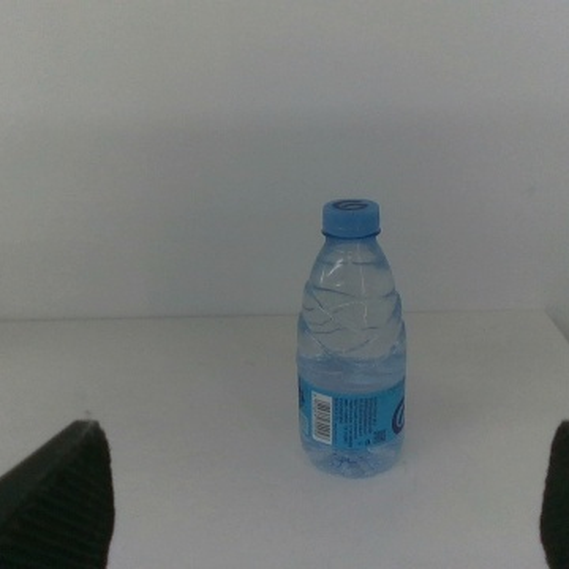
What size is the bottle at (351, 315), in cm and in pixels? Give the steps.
True size ≈ 16.2 cm
Opposite edges: (351, 199), (351, 476)
Size in the image = 476 − 199 = 277 px
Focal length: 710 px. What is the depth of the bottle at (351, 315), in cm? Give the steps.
Depth = focal length × true size ÷ size in the image = 710 × 16.2 ÷ 277 = 41.5 cm
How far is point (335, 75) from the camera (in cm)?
55.8
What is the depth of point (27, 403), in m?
0.52
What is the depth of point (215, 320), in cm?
64.3
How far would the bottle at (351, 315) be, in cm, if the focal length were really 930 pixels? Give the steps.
Depth = focal length × true size ÷ size in the image = 930 × 16.2 ÷ 277 = 54.4 cm
